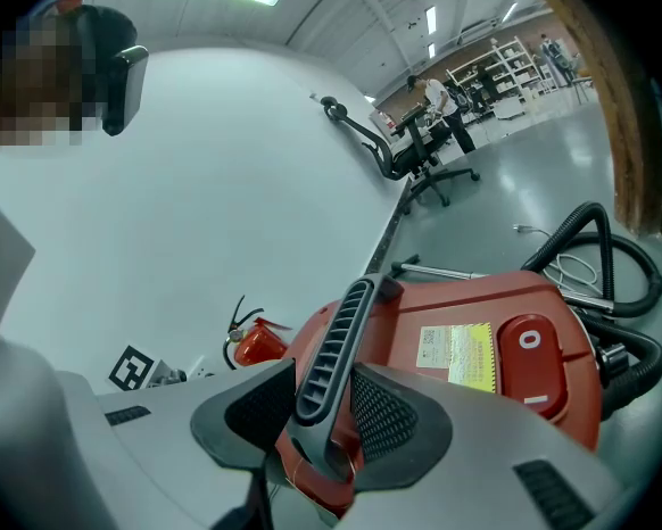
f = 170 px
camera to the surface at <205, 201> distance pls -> about 50.1 cm
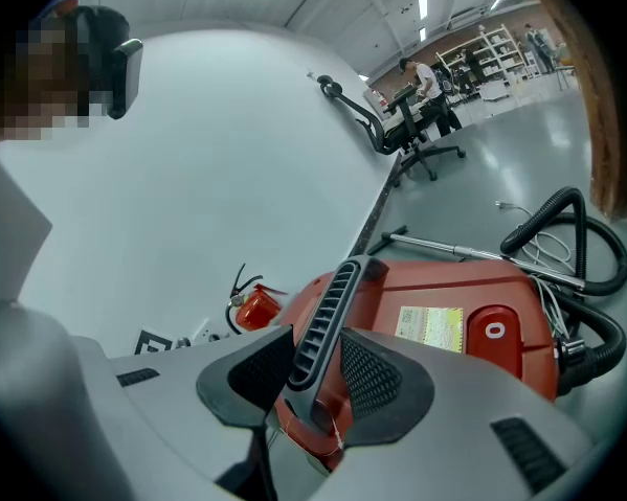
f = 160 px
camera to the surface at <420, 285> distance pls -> about 11.5 cm
